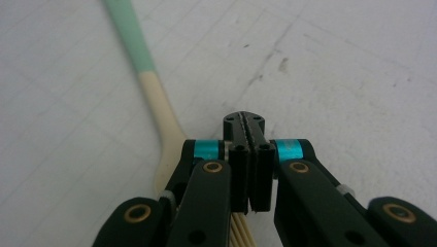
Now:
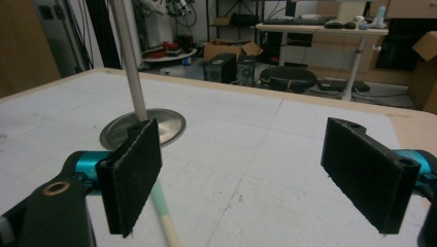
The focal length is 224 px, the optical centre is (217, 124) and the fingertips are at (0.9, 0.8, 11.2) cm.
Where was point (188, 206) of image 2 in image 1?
[178, 63]
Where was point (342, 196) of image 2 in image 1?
out of view
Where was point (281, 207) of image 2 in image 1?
[361, 96]
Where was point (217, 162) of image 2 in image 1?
out of view
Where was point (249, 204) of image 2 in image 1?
[300, 79]
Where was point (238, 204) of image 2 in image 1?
[277, 75]
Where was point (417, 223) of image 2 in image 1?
out of view
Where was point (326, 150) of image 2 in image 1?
out of view
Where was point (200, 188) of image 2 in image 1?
[207, 30]
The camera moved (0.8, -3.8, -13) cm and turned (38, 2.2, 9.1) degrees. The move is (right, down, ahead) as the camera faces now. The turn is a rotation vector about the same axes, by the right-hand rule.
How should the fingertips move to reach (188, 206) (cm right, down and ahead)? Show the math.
Match in image 1: (178, 63)
Lens distortion: small
Corrected for the turn = (178, 63) rotated by (-38, -2.2, -9.1) degrees = (169, 226)
Parallax in y = 226 - 206 = 20 px
Pixels from centre = 226 - 124 = 102 px
Depth = (focal length * move down - pixels from centre * move ahead) / parallax = (224 * (-3.8) - 102 * (-13)) / 20 = (-851.2 - (-1326)) / 20 = 474.8 / 20 = 23.7 cm
Right of the camera = (x - centre x) * depth / focal length = (188 - 217) * 23.7 / 224 = -3.1 cm
Down from the camera = (y - centre y) * depth / focal length = (206 - 124) * 23.7 / 224 = 8.7 cm
Offset = (right, down, depth) - fingertips = (-3.1, 8.7, 23.7) - (0.9, 0.8, 11.2) = (-4.0, 7.9, 12.5) cm
If I closed now, would that point be between the fingertips? no
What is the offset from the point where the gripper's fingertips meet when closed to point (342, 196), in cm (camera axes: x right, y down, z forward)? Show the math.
Match in image 1: out of view, so can't triangulate
Depth by eye ~ 25.2 cm
Right of the camera ~ 14.2 cm
Down from the camera ~ 8.2 cm
Offset = (right, down, depth) - fingertips = (14.2, 8.2, 25.2) - (0.9, 0.8, 11.2) = (13.3, 7.4, 14.0) cm
If I closed now, would that point be between the fingertips? no
